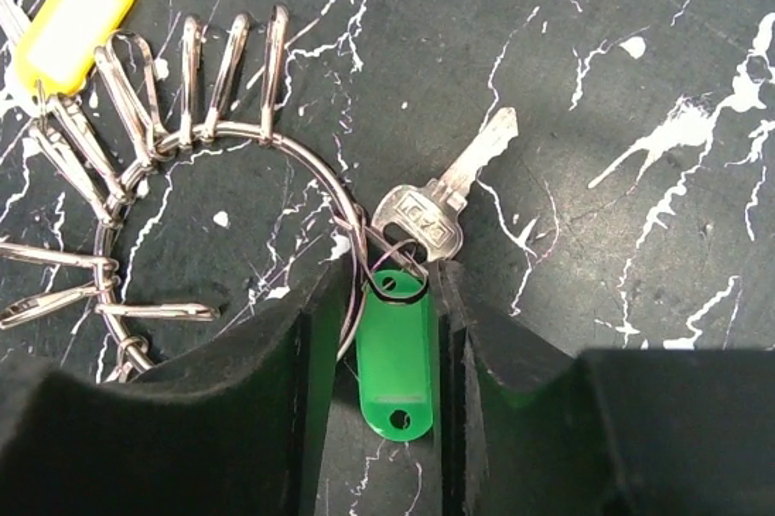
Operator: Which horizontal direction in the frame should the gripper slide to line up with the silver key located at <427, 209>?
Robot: Right
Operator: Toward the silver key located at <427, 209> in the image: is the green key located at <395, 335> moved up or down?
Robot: Up
